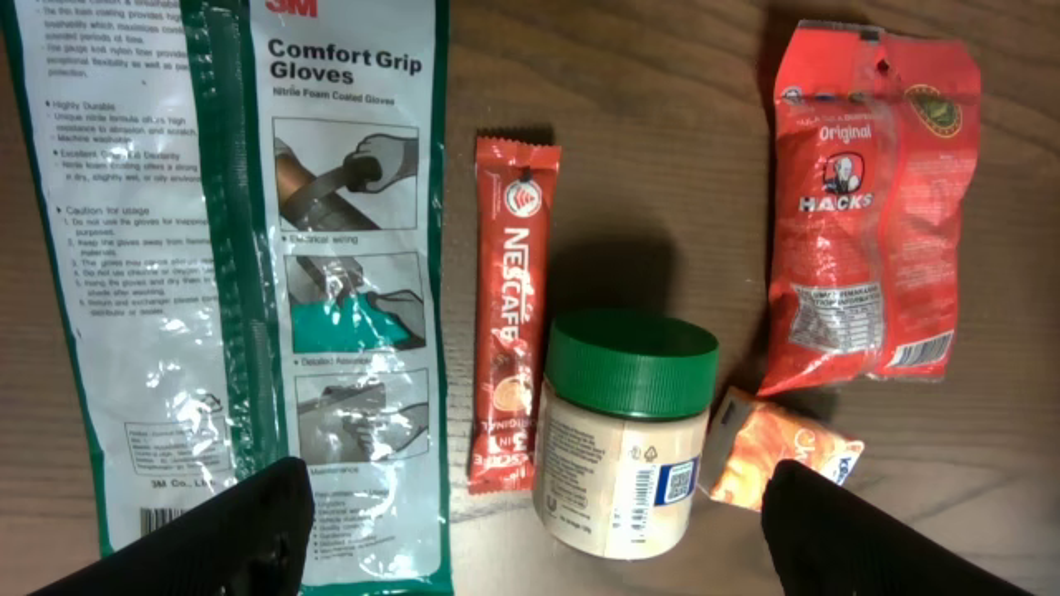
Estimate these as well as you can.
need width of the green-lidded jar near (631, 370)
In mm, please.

60 mm

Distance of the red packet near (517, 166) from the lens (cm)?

21.0 cm

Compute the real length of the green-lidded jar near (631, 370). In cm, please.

9.5 cm

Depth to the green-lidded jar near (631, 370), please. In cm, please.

18.3 cm

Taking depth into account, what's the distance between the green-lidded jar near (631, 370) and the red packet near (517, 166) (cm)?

9.0 cm

